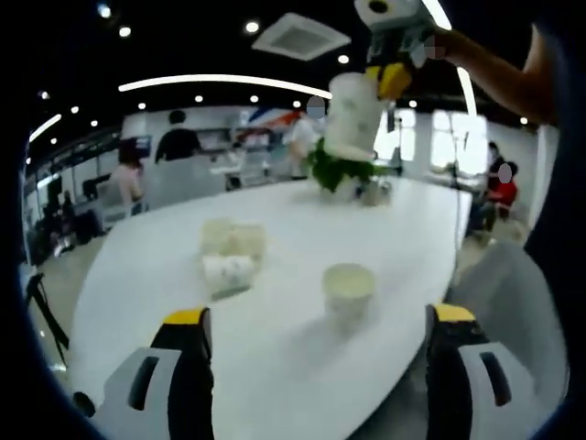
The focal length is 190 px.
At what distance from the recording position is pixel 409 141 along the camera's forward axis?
4.83 metres

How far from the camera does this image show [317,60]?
117.85 inches

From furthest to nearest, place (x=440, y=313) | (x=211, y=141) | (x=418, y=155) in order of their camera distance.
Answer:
(x=418, y=155) → (x=211, y=141) → (x=440, y=313)

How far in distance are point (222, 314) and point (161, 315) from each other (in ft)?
0.39

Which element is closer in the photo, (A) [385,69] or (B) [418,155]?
(A) [385,69]

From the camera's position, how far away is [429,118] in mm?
4162

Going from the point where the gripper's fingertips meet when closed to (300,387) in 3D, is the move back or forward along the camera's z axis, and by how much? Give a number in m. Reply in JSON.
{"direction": "forward", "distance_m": 0.041}

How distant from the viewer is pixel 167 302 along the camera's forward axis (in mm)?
264

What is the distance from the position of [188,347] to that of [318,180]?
867 mm

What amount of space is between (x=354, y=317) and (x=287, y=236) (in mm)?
360

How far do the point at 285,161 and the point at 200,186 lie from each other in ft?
7.62

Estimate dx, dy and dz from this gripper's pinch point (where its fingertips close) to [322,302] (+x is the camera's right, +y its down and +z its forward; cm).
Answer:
(1.9, 7.6, 18.2)

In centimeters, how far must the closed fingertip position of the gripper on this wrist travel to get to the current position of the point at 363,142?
15.0

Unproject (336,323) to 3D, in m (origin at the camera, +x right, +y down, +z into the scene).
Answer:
(0.035, 0.144, 0.262)

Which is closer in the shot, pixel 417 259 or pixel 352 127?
pixel 352 127

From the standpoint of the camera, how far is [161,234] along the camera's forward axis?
0.54 m

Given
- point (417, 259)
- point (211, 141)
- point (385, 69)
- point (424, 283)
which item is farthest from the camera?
point (211, 141)

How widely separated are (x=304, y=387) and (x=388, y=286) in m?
0.24

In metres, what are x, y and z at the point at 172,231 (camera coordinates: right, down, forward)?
(-0.503, 0.021, 0.570)

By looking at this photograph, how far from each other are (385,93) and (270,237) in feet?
1.50

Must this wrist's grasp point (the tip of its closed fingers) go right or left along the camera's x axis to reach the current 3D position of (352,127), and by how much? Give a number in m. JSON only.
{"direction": "right", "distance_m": 0.041}

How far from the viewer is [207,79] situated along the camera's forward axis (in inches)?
96.48

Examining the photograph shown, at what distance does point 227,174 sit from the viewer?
8.915 feet

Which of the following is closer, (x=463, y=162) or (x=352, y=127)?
(x=352, y=127)

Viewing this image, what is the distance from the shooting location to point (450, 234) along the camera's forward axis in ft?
1.82

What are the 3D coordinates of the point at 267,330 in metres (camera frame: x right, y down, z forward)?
(-0.064, 0.150, 0.246)

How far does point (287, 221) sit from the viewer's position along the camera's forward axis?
2.158 feet
